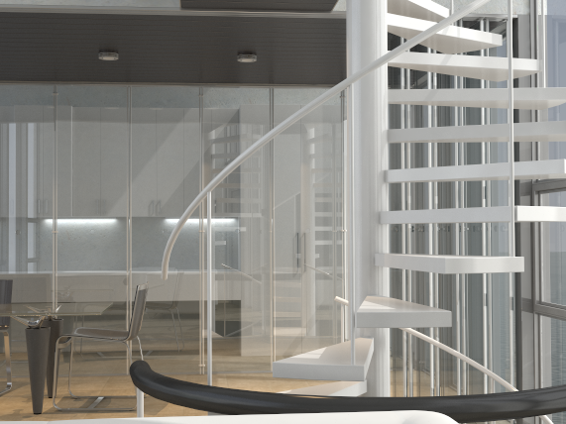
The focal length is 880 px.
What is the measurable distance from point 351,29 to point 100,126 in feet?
14.3

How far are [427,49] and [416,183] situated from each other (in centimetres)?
88

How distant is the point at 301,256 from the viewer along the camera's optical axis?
27.1 ft

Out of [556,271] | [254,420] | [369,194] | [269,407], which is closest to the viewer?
[254,420]

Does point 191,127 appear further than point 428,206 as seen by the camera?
Yes

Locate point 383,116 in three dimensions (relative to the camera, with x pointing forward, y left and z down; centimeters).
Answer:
(424, -48, -46)

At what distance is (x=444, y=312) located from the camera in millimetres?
3308

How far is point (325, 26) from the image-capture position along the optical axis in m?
5.93

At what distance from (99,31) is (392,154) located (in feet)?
7.12

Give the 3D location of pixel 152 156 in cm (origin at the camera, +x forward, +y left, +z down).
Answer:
(815, 121, -52)

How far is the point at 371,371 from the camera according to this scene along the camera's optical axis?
418cm

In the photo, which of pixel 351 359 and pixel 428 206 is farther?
pixel 428 206

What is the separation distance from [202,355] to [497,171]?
482cm

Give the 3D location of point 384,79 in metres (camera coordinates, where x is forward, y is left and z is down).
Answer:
(4.25, -0.49, -0.64)

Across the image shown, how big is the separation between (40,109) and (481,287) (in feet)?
14.6

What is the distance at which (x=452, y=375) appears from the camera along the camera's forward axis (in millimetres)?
5686

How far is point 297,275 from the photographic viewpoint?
27.1 feet

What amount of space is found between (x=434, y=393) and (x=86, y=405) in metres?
2.68

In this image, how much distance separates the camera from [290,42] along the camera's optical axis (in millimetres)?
6412

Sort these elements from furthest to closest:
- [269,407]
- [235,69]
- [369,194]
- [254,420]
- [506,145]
[235,69] > [506,145] > [369,194] > [269,407] > [254,420]

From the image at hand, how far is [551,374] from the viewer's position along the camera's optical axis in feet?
17.8

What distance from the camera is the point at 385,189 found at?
424cm

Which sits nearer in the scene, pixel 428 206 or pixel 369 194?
pixel 369 194
